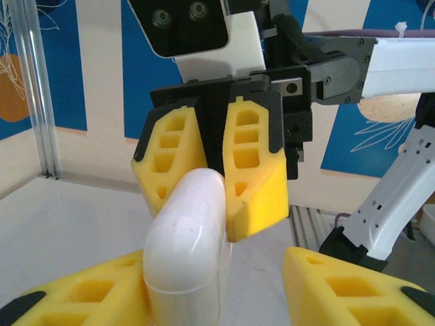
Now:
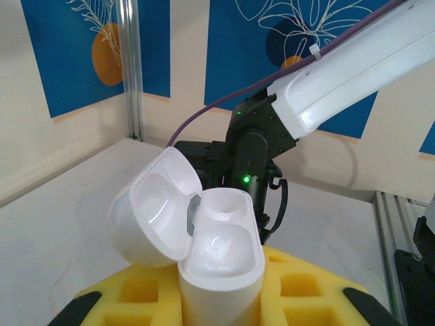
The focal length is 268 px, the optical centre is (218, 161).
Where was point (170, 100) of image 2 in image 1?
[87, 134]
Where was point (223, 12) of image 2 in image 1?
[137, 47]
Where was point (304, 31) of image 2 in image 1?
hidden
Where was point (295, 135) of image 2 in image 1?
moved
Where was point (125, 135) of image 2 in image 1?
[37, 173]
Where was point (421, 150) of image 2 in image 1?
[321, 167]
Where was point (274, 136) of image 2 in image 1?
moved
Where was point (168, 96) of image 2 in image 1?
[84, 129]
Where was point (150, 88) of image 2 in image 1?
[63, 122]
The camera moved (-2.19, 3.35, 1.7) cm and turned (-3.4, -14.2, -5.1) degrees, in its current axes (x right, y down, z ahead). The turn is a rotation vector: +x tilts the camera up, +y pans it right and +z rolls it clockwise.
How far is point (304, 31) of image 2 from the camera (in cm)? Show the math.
Match in image 1: hidden, so can't triangulate
Depth: about 58.8 cm
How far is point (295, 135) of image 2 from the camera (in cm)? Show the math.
Match in image 1: it moved, so can't triangulate
Depth: about 27.1 cm
